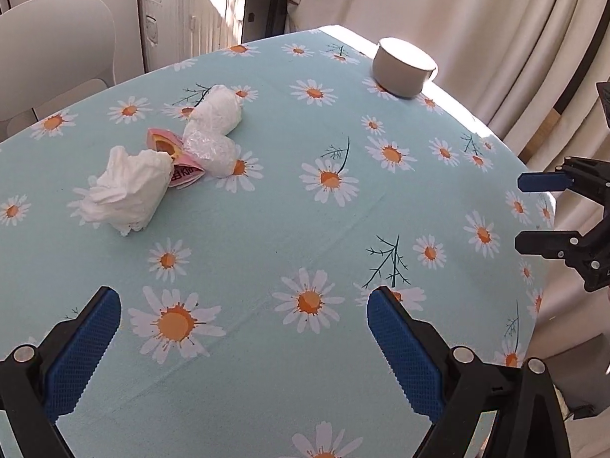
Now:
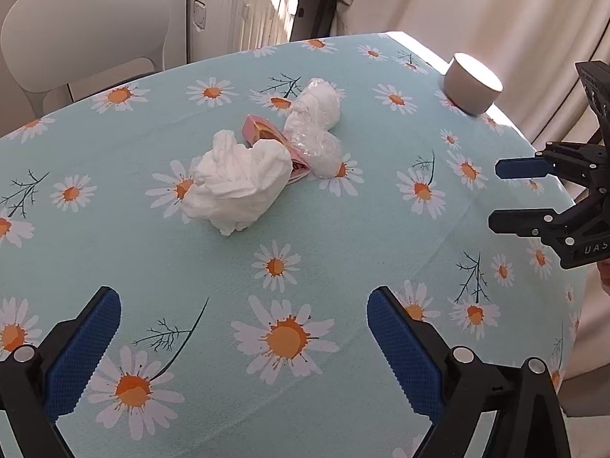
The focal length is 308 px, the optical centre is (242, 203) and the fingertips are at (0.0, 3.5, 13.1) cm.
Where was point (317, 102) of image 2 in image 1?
[212, 107]
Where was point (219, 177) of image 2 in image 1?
[101, 186]
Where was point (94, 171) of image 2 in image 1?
[29, 191]
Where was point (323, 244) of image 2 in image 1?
[214, 238]
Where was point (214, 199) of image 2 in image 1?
[99, 205]
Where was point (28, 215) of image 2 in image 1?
out of view
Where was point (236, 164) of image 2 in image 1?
[126, 174]
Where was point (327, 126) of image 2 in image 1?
[225, 129]
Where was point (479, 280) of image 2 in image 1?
[397, 264]
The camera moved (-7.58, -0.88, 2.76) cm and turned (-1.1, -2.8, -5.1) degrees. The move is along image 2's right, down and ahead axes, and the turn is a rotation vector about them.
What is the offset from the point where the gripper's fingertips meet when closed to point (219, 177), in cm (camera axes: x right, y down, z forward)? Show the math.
In image 1: (101, 186)
Lens distortion: too large to triangulate
Estimated depth ≈ 18.0 cm
Right of the camera = (x - centre x) · depth / focal length = (219 - 242) · 18.0 / 308 = -1.3 cm
Down from the camera = (y - centre y) · depth / focal length = (177 - 203) · 18.0 / 308 = -1.5 cm
From the fingertips = (right, down, depth) - fingertips = (-1.3, -1.5, 18.0) - (0.0, 3.5, 13.1) = (-1.3, -5.0, 4.9) cm
Between the fingers? no
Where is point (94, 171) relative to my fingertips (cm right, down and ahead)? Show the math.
In image 1: (29, 191)
Lens distortion: too large to triangulate
Estimated depth ≈ 24.8 cm
Right of the camera ≈ -13.0 cm
Down from the camera ≈ -2.8 cm
From the fingertips = (right, down, depth) - fingertips = (-13.0, -2.8, 24.8) - (0.0, 3.5, 13.1) = (-13.0, -6.3, 11.7) cm
Between the fingers? no
